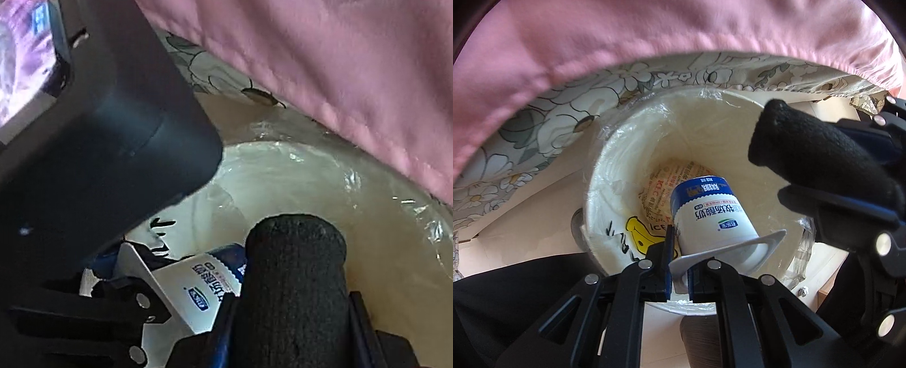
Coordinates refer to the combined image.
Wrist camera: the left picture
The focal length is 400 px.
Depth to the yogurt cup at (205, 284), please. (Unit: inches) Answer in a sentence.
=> The range from the camera to the yogurt cup at (205, 284) is 6.4 in.
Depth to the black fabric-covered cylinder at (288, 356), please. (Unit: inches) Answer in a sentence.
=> The range from the camera to the black fabric-covered cylinder at (288, 356) is 3.4 in.
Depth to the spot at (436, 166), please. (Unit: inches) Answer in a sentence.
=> The range from the camera to the spot at (436, 166) is 4.4 in.
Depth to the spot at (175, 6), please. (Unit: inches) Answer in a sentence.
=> The range from the camera to the spot at (175, 6) is 5.6 in.
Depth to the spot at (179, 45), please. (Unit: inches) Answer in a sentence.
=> The range from the camera to the spot at (179, 45) is 8.8 in.
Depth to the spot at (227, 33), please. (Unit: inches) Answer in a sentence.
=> The range from the camera to the spot at (227, 33) is 5.3 in.
